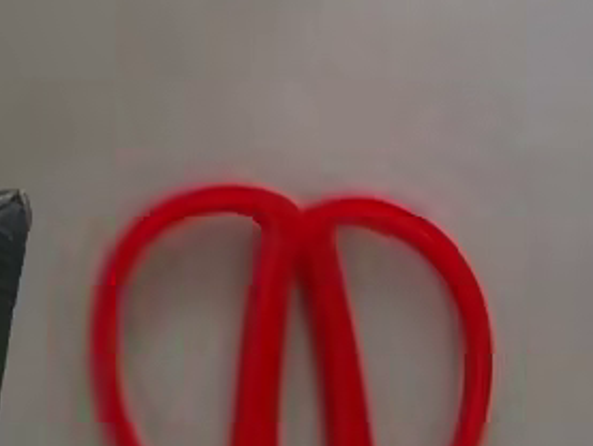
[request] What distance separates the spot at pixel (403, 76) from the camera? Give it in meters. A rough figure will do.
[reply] 0.18
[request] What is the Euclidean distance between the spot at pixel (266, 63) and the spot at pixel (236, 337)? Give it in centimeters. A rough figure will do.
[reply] 6
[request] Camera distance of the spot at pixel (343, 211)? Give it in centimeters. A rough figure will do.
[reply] 16
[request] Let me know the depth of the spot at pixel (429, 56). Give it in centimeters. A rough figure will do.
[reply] 18
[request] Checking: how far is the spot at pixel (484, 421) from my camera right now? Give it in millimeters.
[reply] 157
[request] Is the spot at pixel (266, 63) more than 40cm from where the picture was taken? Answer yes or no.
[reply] No
